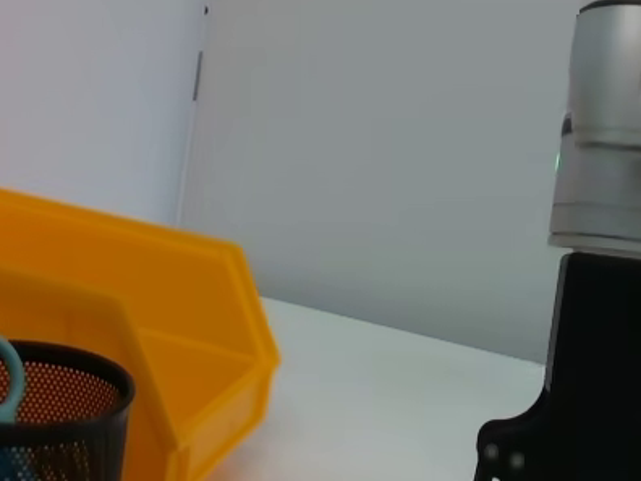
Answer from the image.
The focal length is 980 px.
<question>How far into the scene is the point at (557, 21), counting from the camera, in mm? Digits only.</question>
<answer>856</answer>
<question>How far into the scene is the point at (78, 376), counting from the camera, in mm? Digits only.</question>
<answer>403</answer>
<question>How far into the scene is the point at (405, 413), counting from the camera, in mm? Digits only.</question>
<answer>675</answer>
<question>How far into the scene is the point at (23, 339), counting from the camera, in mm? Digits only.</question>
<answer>447</answer>
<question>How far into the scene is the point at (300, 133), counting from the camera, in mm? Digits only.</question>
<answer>925</answer>
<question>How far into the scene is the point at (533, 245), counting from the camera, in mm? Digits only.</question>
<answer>893</answer>
